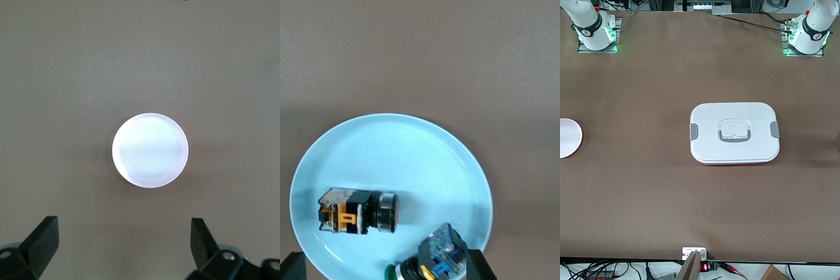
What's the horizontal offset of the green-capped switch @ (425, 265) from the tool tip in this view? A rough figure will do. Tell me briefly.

For the green-capped switch @ (425, 265): 1 inch right.

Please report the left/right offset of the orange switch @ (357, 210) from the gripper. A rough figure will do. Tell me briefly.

It comes to 1 inch left.

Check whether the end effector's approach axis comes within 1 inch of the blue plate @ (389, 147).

No.

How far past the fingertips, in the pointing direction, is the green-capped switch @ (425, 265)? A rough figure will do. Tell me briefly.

3 inches from the fingertips.

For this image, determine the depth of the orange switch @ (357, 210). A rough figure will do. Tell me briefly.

It's 9 inches away.

